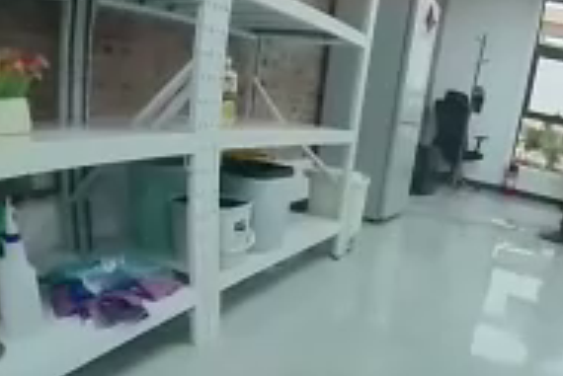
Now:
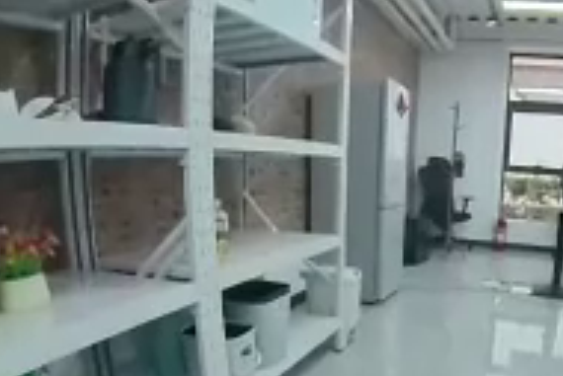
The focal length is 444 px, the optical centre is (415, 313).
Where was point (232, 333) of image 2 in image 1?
[226, 204]
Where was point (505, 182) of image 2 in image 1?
[521, 127]
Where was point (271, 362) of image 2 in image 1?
[264, 248]
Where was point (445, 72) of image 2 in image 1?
[475, 5]
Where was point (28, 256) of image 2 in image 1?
[13, 73]
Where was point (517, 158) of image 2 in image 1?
[537, 104]
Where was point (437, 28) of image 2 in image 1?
out of view
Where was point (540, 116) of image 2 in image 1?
out of view
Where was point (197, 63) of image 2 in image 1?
out of view
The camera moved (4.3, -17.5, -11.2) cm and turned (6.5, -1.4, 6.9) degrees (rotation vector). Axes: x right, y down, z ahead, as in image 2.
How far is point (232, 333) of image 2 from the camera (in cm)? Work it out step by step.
Match in image 1: (226, 204)
Lens distortion: too large to triangulate
Depth by eye ≈ 147.0 cm
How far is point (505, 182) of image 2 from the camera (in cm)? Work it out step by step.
Match in image 1: (521, 127)
Lens distortion: too large to triangulate
Depth by eye ≈ 539.2 cm
